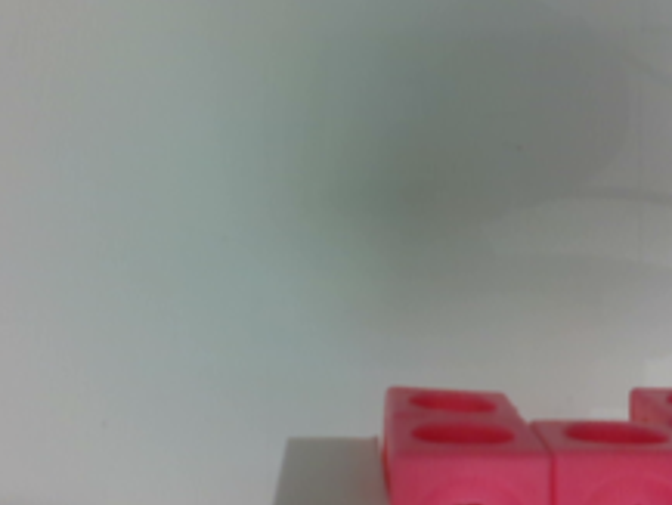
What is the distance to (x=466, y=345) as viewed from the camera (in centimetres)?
19.6

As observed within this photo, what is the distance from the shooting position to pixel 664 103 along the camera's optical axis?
0.630ft

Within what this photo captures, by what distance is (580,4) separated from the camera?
0.190m

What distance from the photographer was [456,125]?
0.192m

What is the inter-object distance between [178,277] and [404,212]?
48 millimetres

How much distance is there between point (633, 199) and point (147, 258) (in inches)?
3.94

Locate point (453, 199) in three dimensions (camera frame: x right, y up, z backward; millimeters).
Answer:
(24, 11, -194)

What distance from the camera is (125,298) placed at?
0.640 feet

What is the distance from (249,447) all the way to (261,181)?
2.16 inches

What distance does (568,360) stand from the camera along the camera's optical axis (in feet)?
0.643

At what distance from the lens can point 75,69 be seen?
191 mm

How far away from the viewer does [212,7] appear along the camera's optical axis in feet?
0.625

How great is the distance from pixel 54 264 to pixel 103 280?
0.41 inches

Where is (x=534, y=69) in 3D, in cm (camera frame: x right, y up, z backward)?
(4.0, 3.7, -19.1)

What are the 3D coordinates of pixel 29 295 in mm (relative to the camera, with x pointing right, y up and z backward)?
(-62, -9, -195)

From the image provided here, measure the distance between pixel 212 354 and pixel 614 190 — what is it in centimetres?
8.9

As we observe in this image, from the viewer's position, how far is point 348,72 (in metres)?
0.191

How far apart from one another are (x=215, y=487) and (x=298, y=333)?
36 millimetres
